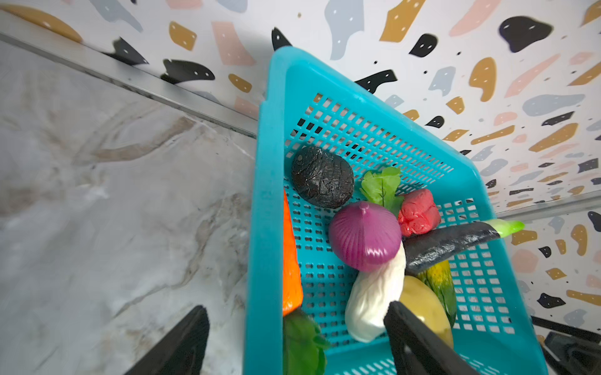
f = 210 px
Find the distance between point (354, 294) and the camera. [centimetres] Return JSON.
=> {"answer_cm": 22.1}
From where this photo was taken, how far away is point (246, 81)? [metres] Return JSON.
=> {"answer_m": 0.231}
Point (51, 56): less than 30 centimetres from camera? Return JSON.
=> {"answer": true}
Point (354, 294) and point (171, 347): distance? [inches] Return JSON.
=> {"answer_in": 7.4}
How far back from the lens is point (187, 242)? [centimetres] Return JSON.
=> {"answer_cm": 17.7}
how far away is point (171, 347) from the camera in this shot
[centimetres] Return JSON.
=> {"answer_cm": 6.9}
